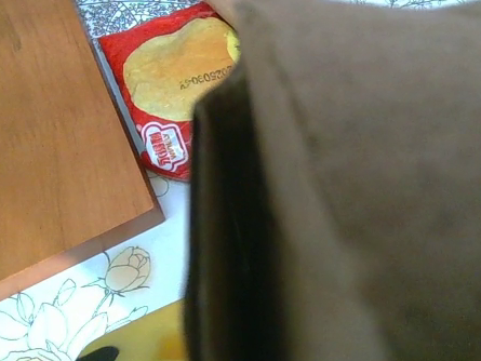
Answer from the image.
An arrow in the image starts at the wooden block at (12, 98) and ends at the red snack packet at (179, 90). Ignoring vertical movement, which way does it point, right or left?
[A] right
[B] left
Answer: A
Counting items across the picture from one side, which side, right or left, should you count from for the wooden block at (12, 98) to be counted before the red snack packet at (179, 90)?
[A] left
[B] right
Answer: A
